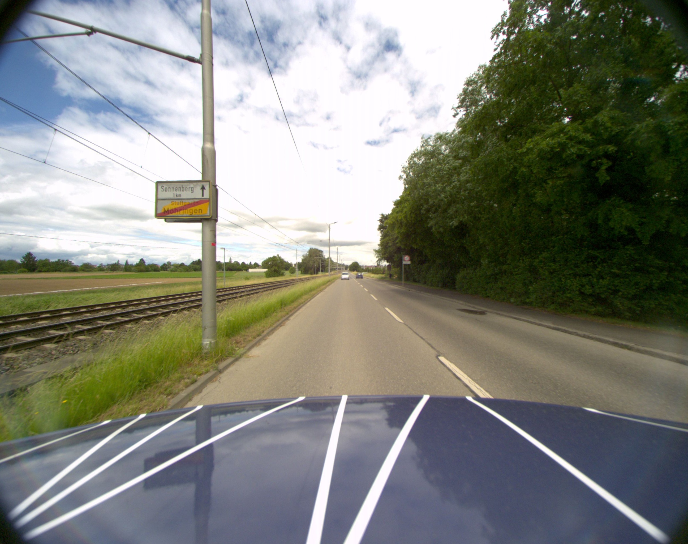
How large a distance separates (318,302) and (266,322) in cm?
553

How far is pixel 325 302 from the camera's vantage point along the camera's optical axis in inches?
520

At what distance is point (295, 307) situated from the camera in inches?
433

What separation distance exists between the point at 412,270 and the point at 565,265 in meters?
24.3

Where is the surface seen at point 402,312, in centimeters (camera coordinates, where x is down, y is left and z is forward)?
(152, -234, 986)

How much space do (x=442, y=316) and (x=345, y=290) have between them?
489 inches

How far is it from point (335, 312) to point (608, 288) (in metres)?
8.92

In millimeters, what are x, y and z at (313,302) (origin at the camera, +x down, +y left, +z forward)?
(1540, 1715, 13196)

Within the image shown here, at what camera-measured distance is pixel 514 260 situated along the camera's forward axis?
11871 mm

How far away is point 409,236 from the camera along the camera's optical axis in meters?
18.3

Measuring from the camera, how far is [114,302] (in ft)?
48.1

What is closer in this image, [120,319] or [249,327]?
[249,327]

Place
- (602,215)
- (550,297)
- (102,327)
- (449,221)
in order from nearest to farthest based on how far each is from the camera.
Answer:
1. (602,215)
2. (102,327)
3. (550,297)
4. (449,221)

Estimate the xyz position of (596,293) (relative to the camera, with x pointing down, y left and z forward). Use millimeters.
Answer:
(593, -7925, 7631)

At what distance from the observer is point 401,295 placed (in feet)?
54.6

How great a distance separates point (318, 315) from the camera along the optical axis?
9.53 meters

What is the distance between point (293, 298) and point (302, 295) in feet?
9.41

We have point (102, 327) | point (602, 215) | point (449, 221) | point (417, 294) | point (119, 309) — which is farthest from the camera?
point (417, 294)

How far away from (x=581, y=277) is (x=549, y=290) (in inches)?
47.4

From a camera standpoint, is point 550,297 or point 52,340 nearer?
point 52,340

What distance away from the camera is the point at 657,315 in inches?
287

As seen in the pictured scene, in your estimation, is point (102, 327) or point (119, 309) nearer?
point (102, 327)

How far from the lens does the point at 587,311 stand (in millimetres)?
8102
